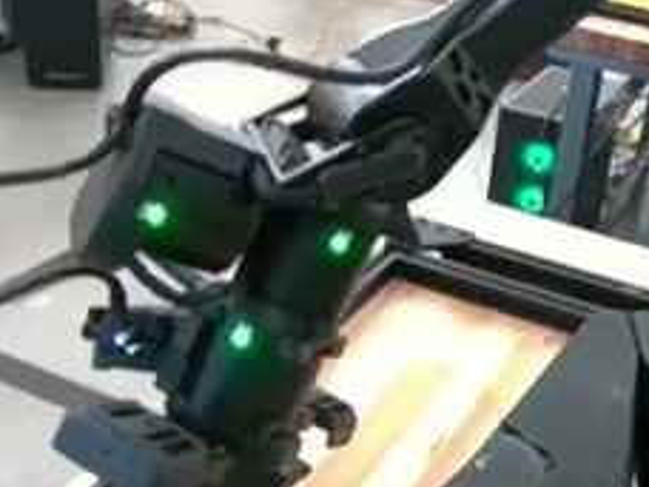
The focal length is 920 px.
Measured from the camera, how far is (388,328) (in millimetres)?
725

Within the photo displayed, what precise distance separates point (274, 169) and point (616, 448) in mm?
362

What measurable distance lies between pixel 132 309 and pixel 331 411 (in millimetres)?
122

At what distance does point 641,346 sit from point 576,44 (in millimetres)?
1688

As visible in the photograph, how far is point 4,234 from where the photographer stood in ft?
8.81

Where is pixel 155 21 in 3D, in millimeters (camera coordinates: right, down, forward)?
(-714, -980, 4289)

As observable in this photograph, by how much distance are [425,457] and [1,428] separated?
154.7cm

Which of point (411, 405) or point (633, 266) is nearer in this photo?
point (411, 405)

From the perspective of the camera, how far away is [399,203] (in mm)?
449

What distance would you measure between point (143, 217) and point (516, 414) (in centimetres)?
35.8

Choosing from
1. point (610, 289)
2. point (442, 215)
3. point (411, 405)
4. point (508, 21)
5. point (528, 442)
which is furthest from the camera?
point (442, 215)

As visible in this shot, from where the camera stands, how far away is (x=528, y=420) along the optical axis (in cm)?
7.5

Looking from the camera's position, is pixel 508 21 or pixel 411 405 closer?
pixel 508 21

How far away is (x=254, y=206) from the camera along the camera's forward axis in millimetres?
435

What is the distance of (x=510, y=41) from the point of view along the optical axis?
429mm

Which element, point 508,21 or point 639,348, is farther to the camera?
point 508,21

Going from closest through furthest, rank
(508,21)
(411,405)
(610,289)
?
(508,21)
(411,405)
(610,289)

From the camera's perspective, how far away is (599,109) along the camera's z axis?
1989 mm

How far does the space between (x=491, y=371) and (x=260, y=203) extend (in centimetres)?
30.8

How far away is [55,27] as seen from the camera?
3639mm

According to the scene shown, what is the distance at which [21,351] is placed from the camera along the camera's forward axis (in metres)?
2.21

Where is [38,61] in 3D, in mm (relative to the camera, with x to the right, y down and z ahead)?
(-1021, -679, 3710)

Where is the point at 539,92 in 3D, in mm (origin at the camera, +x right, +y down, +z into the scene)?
(562, -397, 2366)
